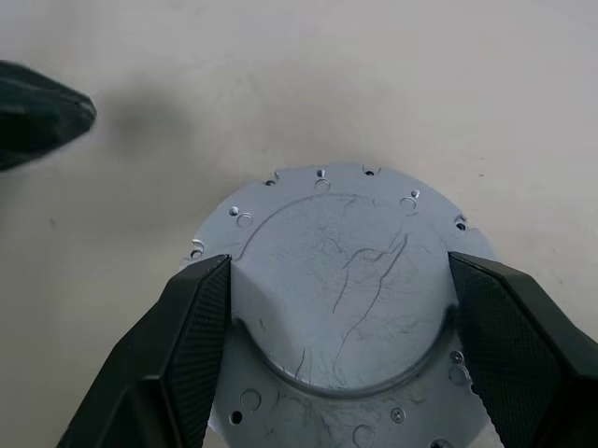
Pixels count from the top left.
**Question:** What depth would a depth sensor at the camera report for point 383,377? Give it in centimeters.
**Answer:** 8.1 cm

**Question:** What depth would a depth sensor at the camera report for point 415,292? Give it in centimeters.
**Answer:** 9.1 cm

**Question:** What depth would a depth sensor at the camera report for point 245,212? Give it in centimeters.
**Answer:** 10.5 cm

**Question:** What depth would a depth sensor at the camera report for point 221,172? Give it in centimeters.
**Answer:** 16.0 cm

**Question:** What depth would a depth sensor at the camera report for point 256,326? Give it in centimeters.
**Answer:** 8.8 cm

